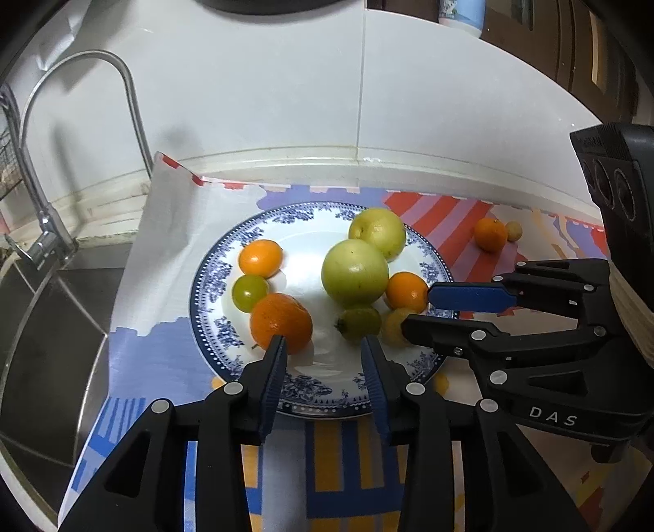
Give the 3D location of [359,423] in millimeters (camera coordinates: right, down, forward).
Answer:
(22, 89, 134)

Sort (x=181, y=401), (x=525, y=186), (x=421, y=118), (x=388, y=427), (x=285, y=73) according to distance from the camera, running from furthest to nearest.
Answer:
(x=525, y=186) → (x=421, y=118) → (x=285, y=73) → (x=181, y=401) → (x=388, y=427)

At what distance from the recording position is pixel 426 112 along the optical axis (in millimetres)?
241

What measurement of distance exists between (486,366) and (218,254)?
219mm

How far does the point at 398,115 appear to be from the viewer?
9.80 inches

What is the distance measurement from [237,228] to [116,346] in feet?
0.580

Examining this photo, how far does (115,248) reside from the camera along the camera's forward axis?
0.894ft

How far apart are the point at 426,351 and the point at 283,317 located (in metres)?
0.098

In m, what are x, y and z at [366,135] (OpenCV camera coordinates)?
(0.053, -0.176, 0.271)

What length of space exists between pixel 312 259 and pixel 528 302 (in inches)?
7.02

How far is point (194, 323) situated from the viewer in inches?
6.46

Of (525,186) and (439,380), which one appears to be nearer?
(439,380)

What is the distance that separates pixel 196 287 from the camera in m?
0.188

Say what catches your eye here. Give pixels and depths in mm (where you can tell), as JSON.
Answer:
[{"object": "tap", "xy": [45, 229]}, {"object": "small yellow fruit", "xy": [395, 325], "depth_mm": 161}, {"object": "blue-rimmed plate", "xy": [315, 388], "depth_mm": 141}, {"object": "small dark green fruit", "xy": [360, 323], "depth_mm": 156}]

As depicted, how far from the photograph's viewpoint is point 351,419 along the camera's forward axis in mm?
136

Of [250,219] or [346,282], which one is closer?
[346,282]

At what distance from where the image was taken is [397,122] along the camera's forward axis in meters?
0.255

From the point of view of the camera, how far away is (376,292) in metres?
0.173
